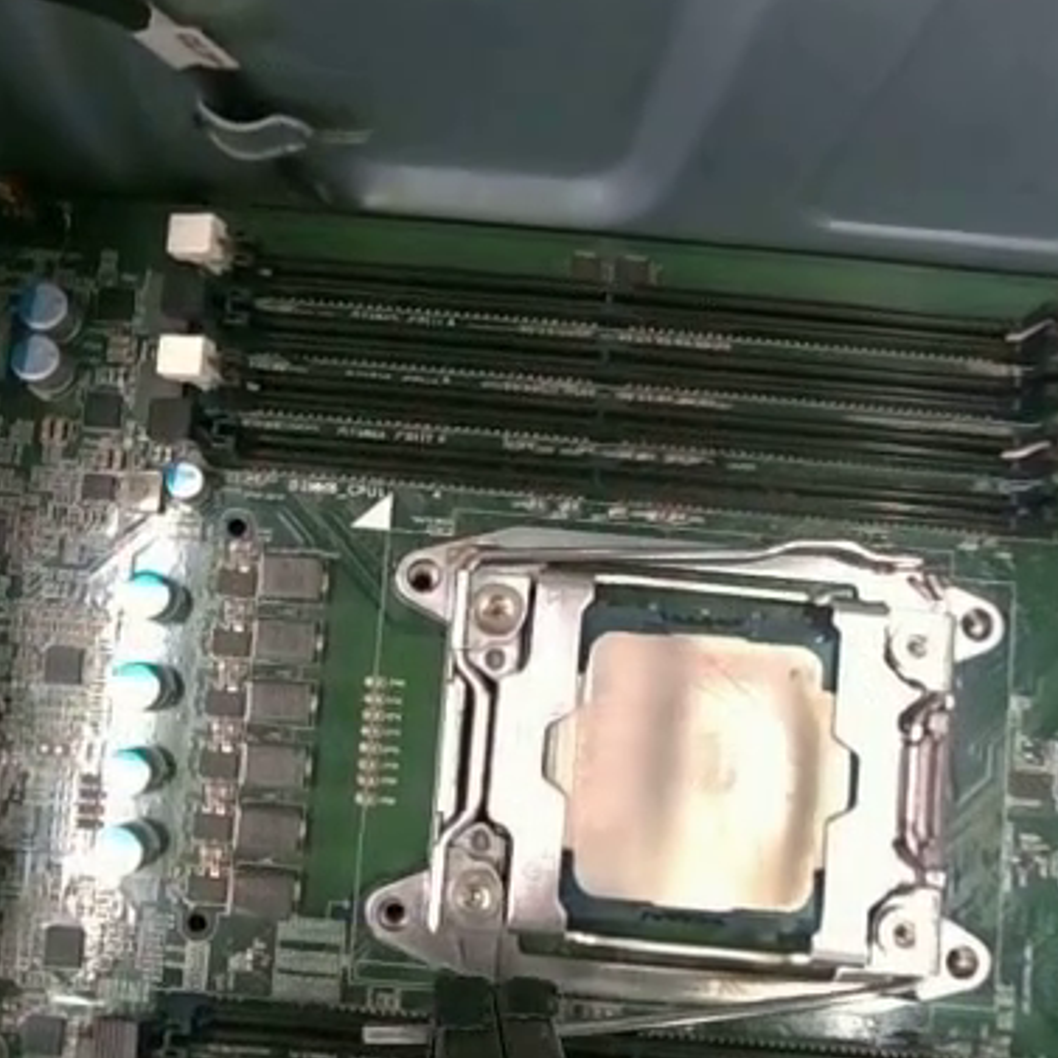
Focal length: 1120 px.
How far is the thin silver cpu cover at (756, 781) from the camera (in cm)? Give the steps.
Real span ≈ 8.2 cm
Edges: (439, 768), (947, 789)
Span in pixels = √((947 - 439)² + (789 - 768)²) = 508 px
Distance = focal length × real span / span in pixels = 1120 × 8.2 / 508 = 18.1 cm
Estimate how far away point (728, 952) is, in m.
0.18
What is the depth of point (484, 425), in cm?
18.8
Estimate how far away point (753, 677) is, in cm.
17.9
